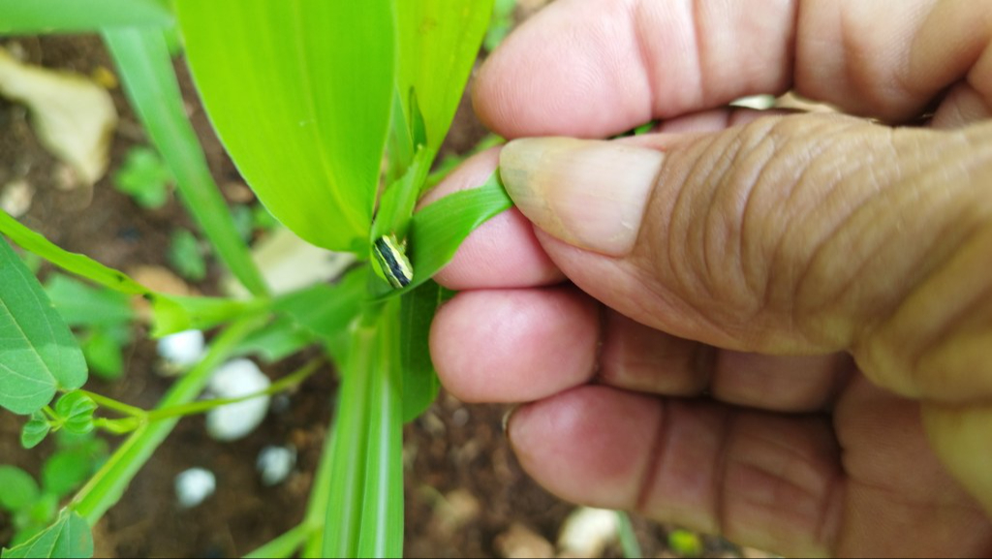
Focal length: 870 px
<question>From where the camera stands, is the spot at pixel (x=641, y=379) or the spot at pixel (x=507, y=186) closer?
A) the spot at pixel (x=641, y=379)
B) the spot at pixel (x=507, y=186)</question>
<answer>B</answer>
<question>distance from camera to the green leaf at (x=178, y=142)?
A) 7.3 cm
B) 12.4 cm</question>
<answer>B</answer>
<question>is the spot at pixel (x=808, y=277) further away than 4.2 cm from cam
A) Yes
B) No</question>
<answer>A</answer>
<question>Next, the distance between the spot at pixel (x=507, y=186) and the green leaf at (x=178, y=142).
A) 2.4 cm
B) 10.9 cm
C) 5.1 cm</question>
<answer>C</answer>
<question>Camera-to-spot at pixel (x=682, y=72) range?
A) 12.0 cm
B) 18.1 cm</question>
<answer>A</answer>
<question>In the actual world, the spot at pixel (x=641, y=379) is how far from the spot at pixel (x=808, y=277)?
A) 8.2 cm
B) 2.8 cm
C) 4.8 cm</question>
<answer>C</answer>
